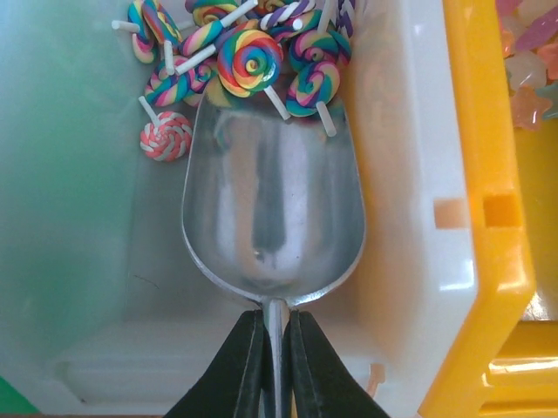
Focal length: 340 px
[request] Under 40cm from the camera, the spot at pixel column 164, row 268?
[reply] yep
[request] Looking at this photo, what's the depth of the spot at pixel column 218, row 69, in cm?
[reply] 14.2cm
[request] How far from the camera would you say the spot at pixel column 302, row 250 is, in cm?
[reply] 12.0cm
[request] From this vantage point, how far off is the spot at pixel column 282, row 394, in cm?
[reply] 7.4cm
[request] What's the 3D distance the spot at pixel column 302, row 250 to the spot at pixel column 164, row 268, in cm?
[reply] 7.1cm
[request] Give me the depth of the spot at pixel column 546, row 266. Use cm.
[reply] 14.8cm
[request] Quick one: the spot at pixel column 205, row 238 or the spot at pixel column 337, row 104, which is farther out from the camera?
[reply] the spot at pixel column 337, row 104
